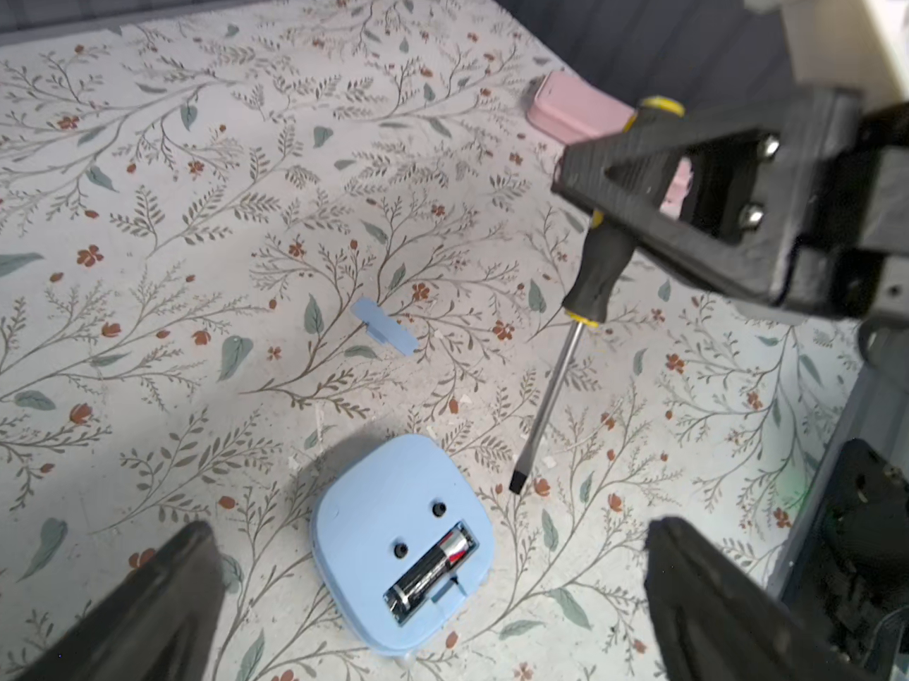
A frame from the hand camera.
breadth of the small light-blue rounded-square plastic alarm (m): 0.09
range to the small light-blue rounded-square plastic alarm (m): 0.26
